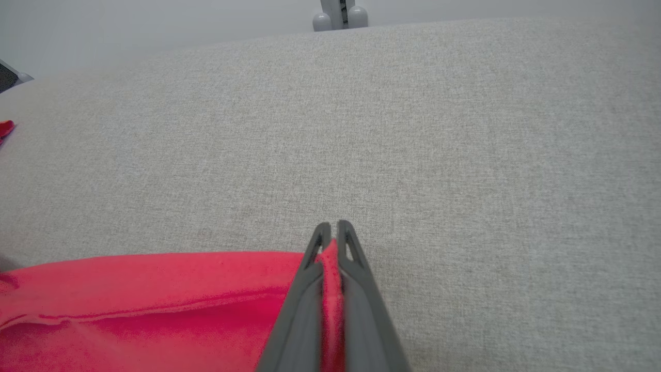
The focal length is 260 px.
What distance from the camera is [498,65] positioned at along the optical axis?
8.20 inches

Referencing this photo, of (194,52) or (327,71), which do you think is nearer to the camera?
(327,71)

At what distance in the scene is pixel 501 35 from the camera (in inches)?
9.10

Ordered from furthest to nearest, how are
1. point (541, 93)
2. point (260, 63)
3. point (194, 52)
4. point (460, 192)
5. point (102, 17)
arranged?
point (102, 17) > point (194, 52) > point (260, 63) > point (541, 93) > point (460, 192)

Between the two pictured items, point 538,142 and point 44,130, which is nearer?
point 538,142

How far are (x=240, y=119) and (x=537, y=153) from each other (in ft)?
0.75

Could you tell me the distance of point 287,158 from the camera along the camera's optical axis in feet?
0.64

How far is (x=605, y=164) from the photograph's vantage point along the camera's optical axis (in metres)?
0.16

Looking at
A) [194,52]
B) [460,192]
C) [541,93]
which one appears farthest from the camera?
[194,52]

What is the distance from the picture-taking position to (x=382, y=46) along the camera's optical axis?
0.813 ft

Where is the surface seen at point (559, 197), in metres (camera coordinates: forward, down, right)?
(0.152, -0.005, 0.140)

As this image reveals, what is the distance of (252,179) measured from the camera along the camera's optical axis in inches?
7.55

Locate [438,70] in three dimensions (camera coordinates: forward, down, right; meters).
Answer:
(0.215, -0.116, 0.092)

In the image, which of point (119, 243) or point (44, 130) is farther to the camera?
point (44, 130)

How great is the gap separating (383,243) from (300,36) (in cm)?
26.7

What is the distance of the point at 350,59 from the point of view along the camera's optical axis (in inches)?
9.55

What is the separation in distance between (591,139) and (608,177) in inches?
1.18

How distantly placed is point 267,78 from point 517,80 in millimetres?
217

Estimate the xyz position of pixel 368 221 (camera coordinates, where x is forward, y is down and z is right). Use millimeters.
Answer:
(162, 10, 24)

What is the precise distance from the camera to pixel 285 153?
0.20 m

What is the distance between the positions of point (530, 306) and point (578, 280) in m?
0.03

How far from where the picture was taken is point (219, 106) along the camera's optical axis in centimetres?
23.9

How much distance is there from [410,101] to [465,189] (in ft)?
0.28
